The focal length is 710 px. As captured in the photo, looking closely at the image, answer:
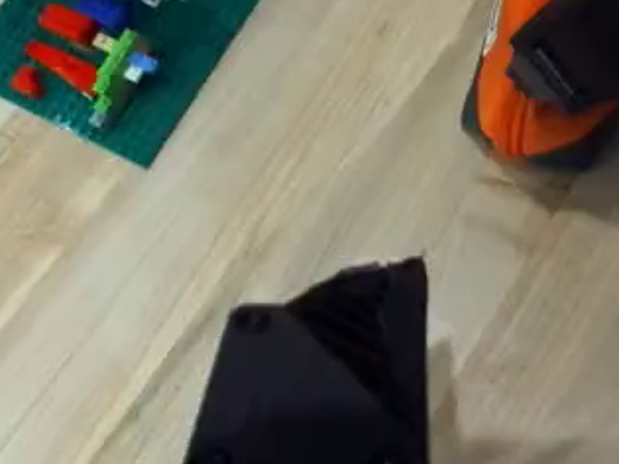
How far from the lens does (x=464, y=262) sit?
367 mm

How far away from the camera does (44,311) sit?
0.43m

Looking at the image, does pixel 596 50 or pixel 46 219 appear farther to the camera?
pixel 46 219

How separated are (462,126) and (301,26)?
0.406 ft

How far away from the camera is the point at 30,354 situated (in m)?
0.42

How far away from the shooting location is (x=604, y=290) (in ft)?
1.12

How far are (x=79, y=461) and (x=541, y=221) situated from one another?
268mm

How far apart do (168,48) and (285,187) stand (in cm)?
12.4

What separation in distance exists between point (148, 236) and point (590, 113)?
25.0 cm

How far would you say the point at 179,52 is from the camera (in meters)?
0.46

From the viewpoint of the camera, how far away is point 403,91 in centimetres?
40.9

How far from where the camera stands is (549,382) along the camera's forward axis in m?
0.34

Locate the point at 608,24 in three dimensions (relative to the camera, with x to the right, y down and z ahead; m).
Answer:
(0.098, -0.068, 0.223)

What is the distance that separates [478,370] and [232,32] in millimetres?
253

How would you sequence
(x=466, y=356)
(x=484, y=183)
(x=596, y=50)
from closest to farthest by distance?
(x=596, y=50) → (x=466, y=356) → (x=484, y=183)

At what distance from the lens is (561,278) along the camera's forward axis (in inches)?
13.76

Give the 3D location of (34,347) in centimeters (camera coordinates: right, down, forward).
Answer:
(-14.7, 6.2, 42.1)

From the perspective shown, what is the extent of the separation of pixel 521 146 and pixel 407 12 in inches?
5.28

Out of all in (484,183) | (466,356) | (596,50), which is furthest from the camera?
(484,183)

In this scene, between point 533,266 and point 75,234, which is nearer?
point 533,266

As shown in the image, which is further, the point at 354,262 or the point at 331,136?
the point at 331,136

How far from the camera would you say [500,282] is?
358 millimetres

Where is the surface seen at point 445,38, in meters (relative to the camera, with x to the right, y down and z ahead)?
(0.080, -0.114, 0.412)
